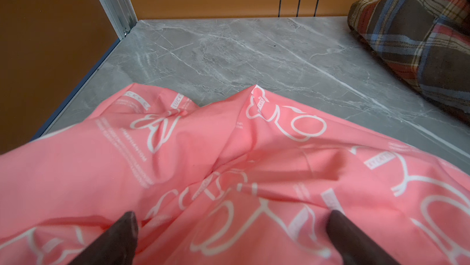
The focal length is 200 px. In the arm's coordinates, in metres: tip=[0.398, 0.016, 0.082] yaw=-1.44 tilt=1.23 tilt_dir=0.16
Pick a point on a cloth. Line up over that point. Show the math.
Cloth: at (180, 155)
Spot straight below the gripper: (239, 255)
Offset right in the image ~ -0.032 m
Offset up in the image ~ 0.035 m
Image right, in the arm's axes = (cos(yaw), sin(yaw)) = (cos(-1.44), sin(-1.44)) = (0.130, -0.991)
Image up, in the arm's axes = (-sin(yaw), cos(yaw)) = (0.991, 0.130)
Move = offset right * image right + offset up * image up = -0.032 * (0.130, -0.991) + 0.035 * (0.991, 0.130) = (0.031, 0.036) m
Goal = tip + move = (0.398, 0.016) + (0.031, 0.036) = (0.429, 0.052) m
Distance to move = sqrt(0.031**2 + 0.036**2) = 0.048 m
Lined up before moving (within 0.02 m)? 0.048 >= 0.02, so no
